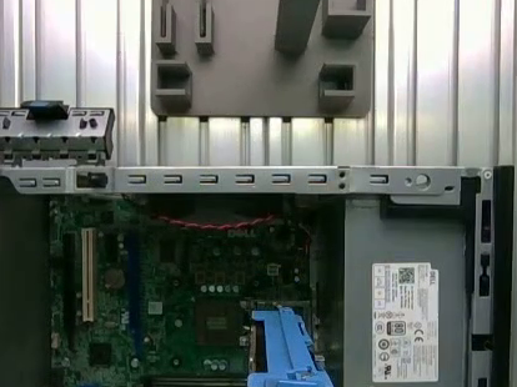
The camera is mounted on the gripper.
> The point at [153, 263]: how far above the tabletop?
around 0.021 metres
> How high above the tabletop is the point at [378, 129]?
around 0.000 metres
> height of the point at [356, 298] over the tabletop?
around 0.160 metres
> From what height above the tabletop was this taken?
around 0.477 metres
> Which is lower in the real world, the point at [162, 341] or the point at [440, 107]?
the point at [440, 107]
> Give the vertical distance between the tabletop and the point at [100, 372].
around 0.020 metres
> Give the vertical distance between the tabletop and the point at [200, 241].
around 0.022 metres
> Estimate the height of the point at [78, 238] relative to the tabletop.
around 0.022 metres
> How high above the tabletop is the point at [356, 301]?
around 0.160 metres
